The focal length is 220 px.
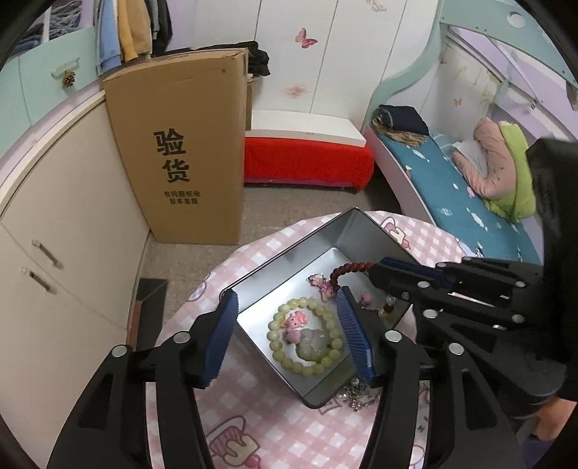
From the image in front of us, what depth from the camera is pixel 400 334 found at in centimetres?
7.3

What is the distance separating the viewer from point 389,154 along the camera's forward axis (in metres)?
1.068

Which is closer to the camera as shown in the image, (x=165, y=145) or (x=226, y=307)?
(x=226, y=307)

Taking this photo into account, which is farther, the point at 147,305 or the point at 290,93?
the point at 290,93

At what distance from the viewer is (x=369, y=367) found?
0.212 ft

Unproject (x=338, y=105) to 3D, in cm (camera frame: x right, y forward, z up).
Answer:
(34.1, 121.0, 86.6)

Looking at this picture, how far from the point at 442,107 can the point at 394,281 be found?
71.33 inches

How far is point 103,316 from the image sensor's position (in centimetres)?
54.4

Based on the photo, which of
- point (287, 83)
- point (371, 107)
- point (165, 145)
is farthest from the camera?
point (371, 107)

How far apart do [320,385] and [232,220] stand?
86.4 centimetres

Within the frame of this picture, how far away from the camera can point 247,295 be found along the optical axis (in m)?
0.167

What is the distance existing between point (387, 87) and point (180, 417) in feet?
5.247

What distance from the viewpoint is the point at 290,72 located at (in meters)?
1.023

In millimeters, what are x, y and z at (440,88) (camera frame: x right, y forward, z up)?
(1100, 1010, 1080)

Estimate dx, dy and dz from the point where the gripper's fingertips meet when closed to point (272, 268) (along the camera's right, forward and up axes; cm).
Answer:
(-0.9, 3.1, 1.5)

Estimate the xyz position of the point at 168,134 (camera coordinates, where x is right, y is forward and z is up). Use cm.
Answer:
(-36.9, 57.8, 33.7)

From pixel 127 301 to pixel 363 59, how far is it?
175.7cm

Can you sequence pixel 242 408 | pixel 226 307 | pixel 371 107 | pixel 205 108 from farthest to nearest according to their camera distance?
pixel 371 107, pixel 205 108, pixel 242 408, pixel 226 307

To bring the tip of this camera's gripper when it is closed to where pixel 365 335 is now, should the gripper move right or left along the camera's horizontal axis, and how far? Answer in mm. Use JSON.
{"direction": "right", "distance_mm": 32}

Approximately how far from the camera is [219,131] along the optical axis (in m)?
0.608

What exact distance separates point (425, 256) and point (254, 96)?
129.2cm

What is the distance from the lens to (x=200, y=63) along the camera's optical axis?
1.342 feet

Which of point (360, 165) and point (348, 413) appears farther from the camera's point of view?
point (360, 165)

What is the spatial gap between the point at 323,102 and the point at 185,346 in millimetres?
1471

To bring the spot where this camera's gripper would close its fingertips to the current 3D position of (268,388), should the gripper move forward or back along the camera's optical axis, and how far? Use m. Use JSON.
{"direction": "forward", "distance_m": 0.025}

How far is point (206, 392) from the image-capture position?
0.145m

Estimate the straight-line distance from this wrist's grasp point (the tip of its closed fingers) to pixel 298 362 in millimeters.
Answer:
80
